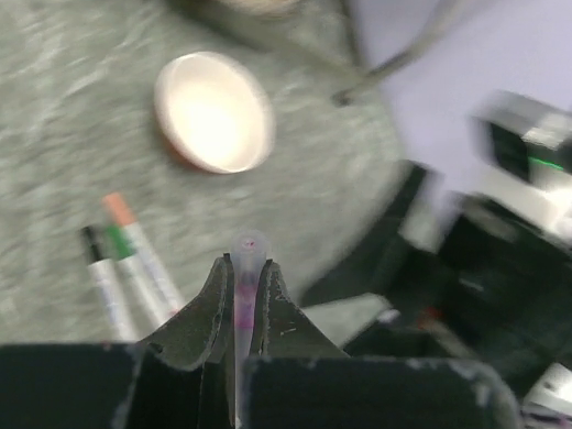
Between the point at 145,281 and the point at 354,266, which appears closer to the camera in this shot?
the point at 354,266

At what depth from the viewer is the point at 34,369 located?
0.105ft

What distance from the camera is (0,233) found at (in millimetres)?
308

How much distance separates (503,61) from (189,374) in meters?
0.709

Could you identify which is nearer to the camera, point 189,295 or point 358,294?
point 358,294

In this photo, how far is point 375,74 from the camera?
0.567 metres

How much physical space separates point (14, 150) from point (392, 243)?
293 millimetres

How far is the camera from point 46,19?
0.371 meters

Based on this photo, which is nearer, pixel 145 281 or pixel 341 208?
pixel 145 281

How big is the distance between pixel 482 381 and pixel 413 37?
75.9 cm

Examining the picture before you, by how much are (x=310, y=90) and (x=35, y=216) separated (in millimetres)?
385

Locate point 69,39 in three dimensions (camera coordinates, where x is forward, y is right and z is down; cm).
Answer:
(38.0, -19.5, -15.8)

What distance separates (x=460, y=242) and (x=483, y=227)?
22 millimetres

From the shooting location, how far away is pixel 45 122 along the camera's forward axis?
0.348 metres

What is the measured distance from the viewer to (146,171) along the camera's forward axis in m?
0.398

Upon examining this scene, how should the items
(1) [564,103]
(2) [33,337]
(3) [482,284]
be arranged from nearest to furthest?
(3) [482,284] < (2) [33,337] < (1) [564,103]

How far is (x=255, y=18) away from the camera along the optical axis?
44.5 centimetres

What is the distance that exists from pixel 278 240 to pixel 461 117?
1.300 feet

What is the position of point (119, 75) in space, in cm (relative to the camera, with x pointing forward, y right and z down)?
(40.4, -15.9, -13.2)

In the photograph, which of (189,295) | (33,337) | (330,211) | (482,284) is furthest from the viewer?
(330,211)

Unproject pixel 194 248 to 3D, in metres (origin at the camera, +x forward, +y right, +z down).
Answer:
(0.410, -0.088, 0.032)

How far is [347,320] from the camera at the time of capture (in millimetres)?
522

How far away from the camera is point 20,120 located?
336 millimetres
